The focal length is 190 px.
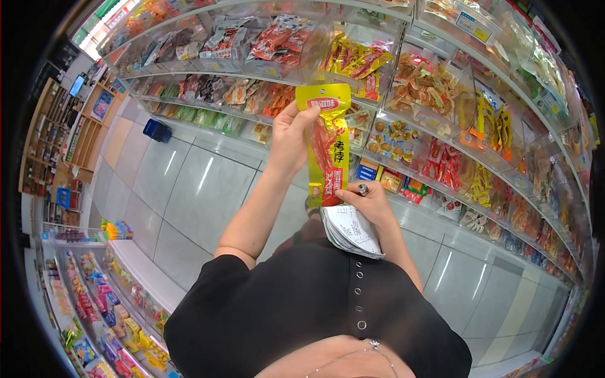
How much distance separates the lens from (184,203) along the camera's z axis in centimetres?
139.8

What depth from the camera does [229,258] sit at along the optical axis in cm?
29.5

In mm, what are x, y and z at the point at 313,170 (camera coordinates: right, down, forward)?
(10, -40, 345)

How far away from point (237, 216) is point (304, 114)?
211mm

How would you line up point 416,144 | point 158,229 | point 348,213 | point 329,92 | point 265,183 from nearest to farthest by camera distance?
point 329,92, point 265,183, point 348,213, point 416,144, point 158,229

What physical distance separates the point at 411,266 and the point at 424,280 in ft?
3.882

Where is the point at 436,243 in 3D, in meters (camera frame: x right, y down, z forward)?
(0.982, 0.384, 1.210)

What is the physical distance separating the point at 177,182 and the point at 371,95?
66.35 inches

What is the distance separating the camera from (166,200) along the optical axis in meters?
1.434

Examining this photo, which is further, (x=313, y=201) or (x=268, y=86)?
(x=268, y=86)

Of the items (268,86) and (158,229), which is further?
(158,229)

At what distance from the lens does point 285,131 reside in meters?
0.261

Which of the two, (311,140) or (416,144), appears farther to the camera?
(416,144)

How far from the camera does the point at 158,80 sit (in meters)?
0.945

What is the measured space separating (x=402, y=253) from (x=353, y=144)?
20.82 inches

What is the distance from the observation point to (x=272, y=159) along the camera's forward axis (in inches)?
11.24

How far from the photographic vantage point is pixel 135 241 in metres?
1.357

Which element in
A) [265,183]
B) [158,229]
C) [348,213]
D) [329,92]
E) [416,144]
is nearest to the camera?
[329,92]

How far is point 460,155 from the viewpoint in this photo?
2.225 ft

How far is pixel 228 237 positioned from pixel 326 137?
0.819 feet

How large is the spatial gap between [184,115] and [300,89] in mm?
1359

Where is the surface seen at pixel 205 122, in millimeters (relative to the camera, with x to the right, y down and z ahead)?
(-689, -475, 1109)

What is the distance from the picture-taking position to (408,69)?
473 millimetres
